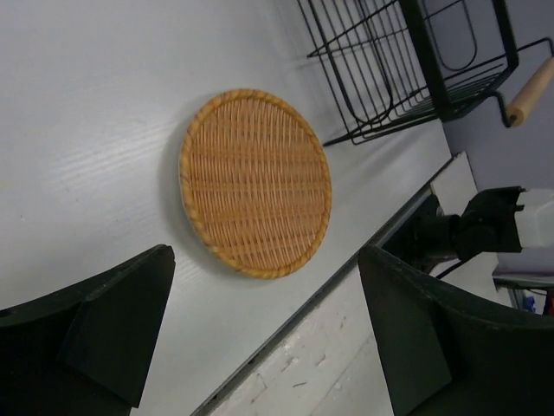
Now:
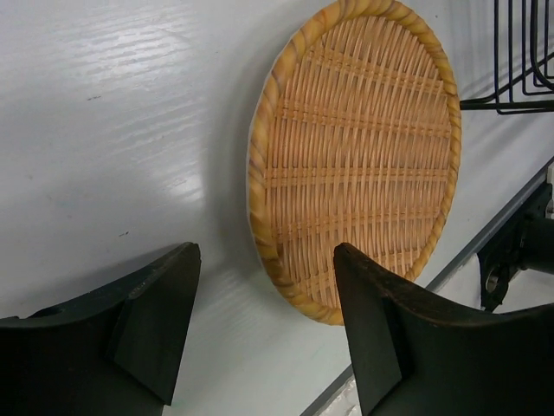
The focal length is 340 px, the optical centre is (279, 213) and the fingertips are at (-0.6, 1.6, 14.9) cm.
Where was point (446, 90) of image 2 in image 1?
[306, 133]
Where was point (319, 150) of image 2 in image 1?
[226, 172]
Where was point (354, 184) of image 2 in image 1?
[255, 193]
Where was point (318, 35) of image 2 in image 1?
[211, 111]
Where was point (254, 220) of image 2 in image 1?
[187, 206]
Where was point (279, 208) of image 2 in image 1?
[203, 203]
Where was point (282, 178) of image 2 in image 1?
[203, 186]
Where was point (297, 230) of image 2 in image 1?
[217, 218]
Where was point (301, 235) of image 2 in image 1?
[221, 221]
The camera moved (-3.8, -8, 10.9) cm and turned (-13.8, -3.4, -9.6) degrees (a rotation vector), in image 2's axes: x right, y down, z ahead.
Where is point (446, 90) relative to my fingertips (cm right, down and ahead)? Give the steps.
Same point in image 1: (306, 133)
Lens distortion: small
Without the rotation = (306, 133) rotated by (13.8, 3.4, 9.6) degrees = (351, 47)
Parallax in x = 351 − 446 = -95 px
Pixels from centre = 351 − 279 = 72 px
Depth = (focal length × move right − pixels from centre × move ahead) ÷ parallax = (340 × (-3.8) − 72 × 10.9) ÷ (-95) = (-1292 − 784.8) ÷ (-95) = -2076.8 ÷ (-95) = 21.9 cm
Right of the camera ≈ 10.9 cm
Down from the camera ≈ -8.0 cm
Offset = (right, down, depth) − fingertips = (10.9, -8.0, 21.9) − (-0.6, 1.6, 14.9) = (11.5, -9.6, 7.0) cm
If I closed now, would that point be between the fingertips? no
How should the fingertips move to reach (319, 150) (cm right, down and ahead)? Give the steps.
Same point in image 1: (226, 172)
Lens distortion: small
Without the rotation = (226, 172) rotated by (13.8, 3.4, 9.6) degrees = (259, 78)
Parallax in y = 78 − 150 = -72 px
Pixels from centre = 78 − 213 = -135 px
Depth = (focal length × move down − pixels from centre × move ahead) ÷ parallax = (340 × (-8) − (-135) × 10.9) ÷ (-72) = (-2720 − (-1471.5)) ÷ (-72) = -1248.5 ÷ (-72) = 17.3 cm
Right of the camera = (x − centre x) × depth ÷ focal length = (319 − 279) × 17.3 ÷ 340 = 2.0 cm
Down from the camera = (y − centre y) × depth ÷ focal length = (150 − 213) × 17.3 ÷ 340 = -3.2 cm
Offset = (right, down, depth) − fingertips = (2.0, -3.2, 17.3) − (-0.6, 1.6, 14.9) = (2.6, -4.8, 2.4) cm
If I closed now, would that point be between the fingertips? no
